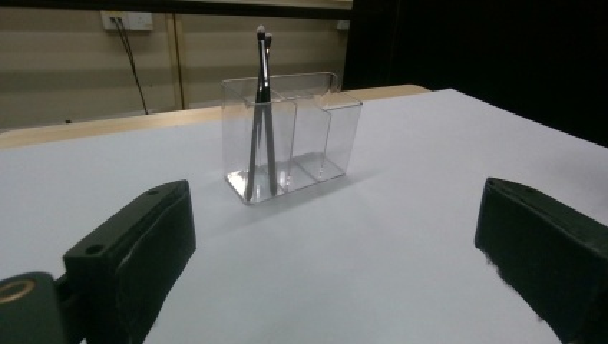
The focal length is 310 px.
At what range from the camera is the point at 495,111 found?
0.61 meters

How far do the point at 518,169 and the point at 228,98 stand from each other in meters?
0.39

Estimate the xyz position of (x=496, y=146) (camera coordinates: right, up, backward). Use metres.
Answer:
(0.294, 0.037, -0.469)

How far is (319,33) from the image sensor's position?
1.75m

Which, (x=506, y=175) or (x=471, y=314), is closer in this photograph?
(x=471, y=314)

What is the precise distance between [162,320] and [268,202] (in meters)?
0.14

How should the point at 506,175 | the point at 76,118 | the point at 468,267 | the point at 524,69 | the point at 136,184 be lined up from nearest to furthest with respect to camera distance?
the point at 468,267
the point at 136,184
the point at 506,175
the point at 524,69
the point at 76,118

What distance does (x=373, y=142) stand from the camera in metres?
0.43

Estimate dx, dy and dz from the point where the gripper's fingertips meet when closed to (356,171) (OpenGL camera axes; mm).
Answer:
(52, 7, -252)

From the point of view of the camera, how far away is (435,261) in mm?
258

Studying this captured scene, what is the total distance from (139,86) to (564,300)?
151.6cm

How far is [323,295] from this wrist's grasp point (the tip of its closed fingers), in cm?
13.3

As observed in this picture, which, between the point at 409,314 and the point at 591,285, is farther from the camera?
the point at 409,314

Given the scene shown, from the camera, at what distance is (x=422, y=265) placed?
0.25 m

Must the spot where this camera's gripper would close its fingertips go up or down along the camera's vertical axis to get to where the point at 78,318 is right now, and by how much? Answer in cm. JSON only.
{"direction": "down", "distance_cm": 2.1}

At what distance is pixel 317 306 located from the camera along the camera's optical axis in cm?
21.1

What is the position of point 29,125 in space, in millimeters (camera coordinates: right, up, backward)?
(-1026, 173, -1154)

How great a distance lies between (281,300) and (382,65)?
1514 millimetres

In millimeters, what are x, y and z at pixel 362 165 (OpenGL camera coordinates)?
(71, 7, -376)

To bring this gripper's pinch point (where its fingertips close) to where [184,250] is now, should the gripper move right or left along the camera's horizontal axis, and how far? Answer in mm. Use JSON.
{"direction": "left", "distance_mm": 44}

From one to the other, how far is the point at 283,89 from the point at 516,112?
3.487ft

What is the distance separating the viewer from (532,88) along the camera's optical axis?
3.251ft

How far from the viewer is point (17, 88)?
3.559 ft

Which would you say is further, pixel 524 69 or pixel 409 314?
pixel 524 69

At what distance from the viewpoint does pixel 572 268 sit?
6.5 centimetres

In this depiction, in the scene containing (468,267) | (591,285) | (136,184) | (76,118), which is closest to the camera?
(591,285)

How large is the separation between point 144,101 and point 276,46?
713 millimetres
